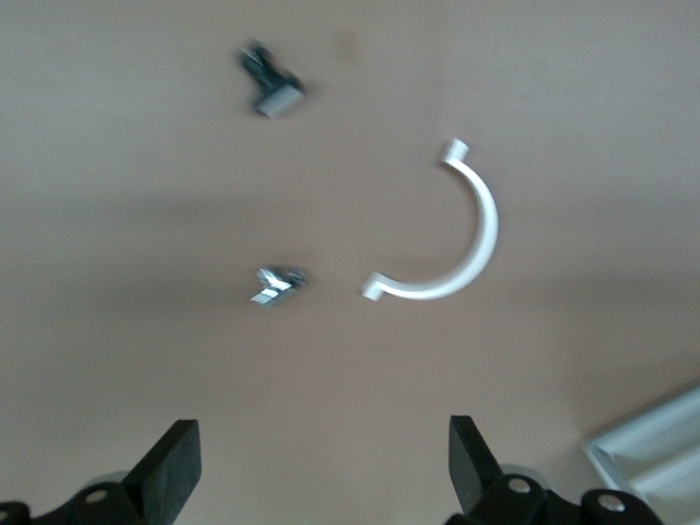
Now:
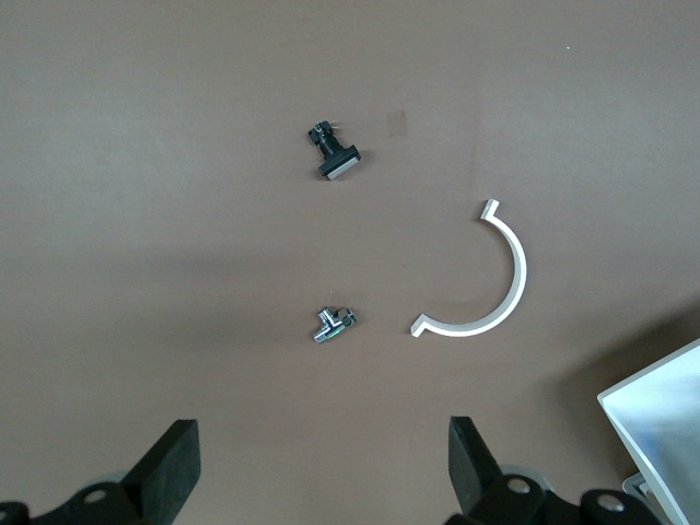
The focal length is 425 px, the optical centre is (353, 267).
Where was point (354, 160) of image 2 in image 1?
[296, 92]
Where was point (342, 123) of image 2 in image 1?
[279, 43]
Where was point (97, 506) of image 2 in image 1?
on the gripper
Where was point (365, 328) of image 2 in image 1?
[313, 289]
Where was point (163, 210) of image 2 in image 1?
[68, 152]
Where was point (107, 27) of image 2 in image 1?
out of view
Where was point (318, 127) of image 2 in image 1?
[252, 52]
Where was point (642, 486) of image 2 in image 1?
[606, 447]
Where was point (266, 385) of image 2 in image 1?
[205, 353]
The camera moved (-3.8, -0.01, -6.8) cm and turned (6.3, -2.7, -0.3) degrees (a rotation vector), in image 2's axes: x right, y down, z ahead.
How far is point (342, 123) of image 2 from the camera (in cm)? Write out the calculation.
In image 1: (279, 43)
Lens distortion: small
Corrected for the turn = (279, 43) rotated by (-6.3, 2.7, 0.3) degrees = (304, 101)
Parallax in x = 304 - 342 = -38 px
Pixels from centre = 304 - 353 = -49 px
Depth = (focal length * move right - pixels from centre * move ahead) / parallax = (425 * (-3.8) - (-49) * (-6.8)) / (-38) = (-1615 - 333.2) / (-38) = -1948.2 / (-38) = 51.3 cm
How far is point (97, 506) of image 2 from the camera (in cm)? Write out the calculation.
In image 1: it moves with the camera, so can't triangulate
Depth: about 9.9 cm
